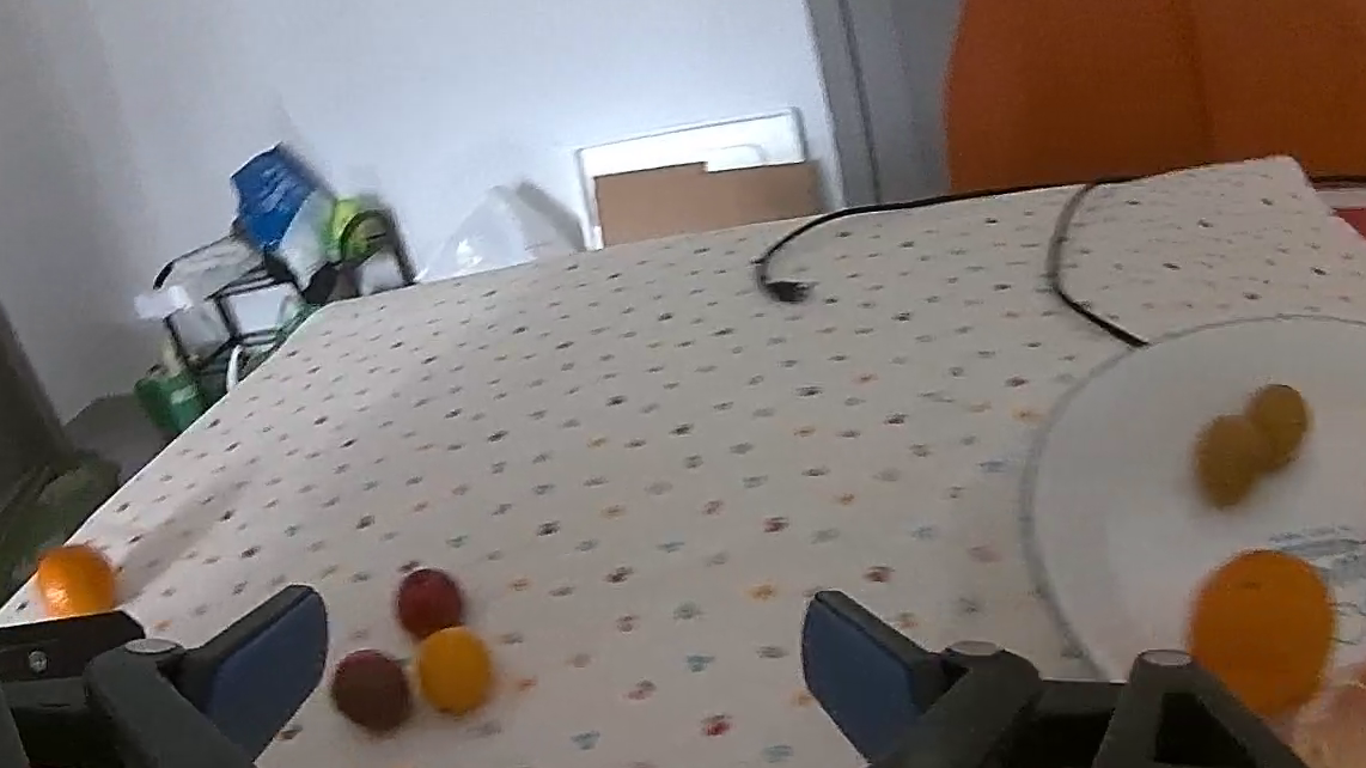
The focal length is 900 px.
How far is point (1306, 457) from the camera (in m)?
0.221
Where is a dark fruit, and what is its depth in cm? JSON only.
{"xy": [372, 687], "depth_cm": 26.3}
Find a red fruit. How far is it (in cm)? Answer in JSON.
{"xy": [430, 599], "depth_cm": 29.7}
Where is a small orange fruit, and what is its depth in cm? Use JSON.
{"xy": [452, 670], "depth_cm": 26.3}
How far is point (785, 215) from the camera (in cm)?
166.5
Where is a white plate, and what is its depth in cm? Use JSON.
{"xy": [1123, 458], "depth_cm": 23.8}
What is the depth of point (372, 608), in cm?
32.6
